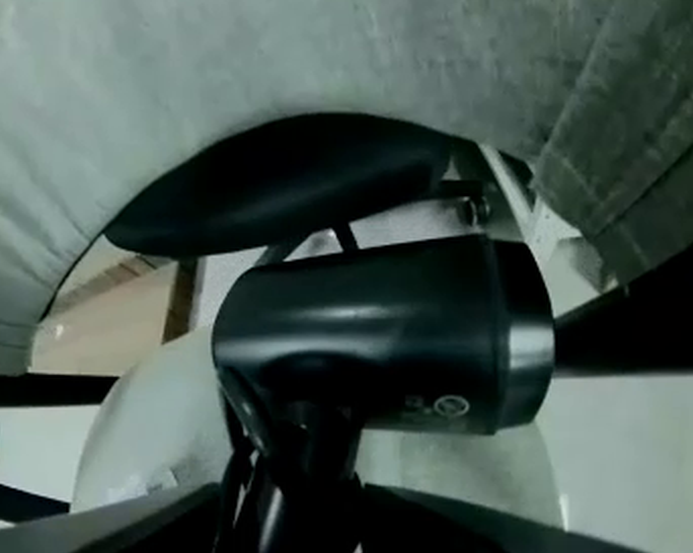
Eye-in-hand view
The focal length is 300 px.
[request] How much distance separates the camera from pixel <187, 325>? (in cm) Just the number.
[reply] 79.1
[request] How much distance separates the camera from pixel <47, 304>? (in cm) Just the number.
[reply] 20.8
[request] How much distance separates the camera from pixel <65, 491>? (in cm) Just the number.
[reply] 65.3
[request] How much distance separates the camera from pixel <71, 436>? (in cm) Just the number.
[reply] 75.9
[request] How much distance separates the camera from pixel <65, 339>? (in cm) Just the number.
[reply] 84.2
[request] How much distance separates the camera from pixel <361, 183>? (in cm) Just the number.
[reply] 27.4
